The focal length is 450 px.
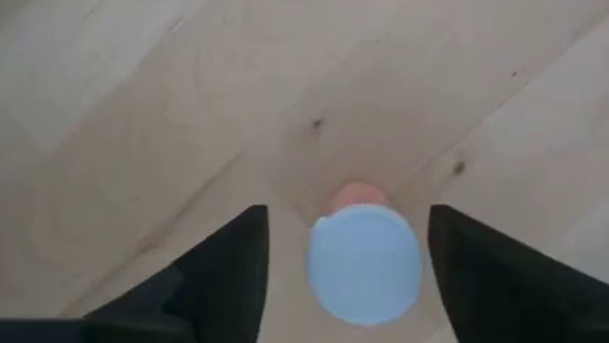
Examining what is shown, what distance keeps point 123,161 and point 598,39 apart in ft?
0.556

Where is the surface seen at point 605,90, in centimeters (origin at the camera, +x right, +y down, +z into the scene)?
(10.0, -2.7, 14.7)

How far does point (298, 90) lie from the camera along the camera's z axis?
0.157 meters

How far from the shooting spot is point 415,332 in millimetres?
162

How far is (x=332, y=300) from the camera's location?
0.330ft

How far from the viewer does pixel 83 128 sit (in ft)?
0.547

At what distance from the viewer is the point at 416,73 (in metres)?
0.153

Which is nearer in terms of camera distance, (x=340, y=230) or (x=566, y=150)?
(x=340, y=230)

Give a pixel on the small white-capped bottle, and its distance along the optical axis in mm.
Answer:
[364,259], 100 mm

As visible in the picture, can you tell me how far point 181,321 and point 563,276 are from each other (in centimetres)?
5.7

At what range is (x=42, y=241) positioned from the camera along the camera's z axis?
17.3cm

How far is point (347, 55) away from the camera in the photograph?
154 millimetres

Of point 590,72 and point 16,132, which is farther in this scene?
point 16,132

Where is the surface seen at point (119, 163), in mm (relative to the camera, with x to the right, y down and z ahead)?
(-68, -3, 167)

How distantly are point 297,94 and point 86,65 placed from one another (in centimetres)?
7.9

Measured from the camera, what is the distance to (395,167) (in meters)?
0.156

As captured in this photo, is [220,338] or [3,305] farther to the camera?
[3,305]
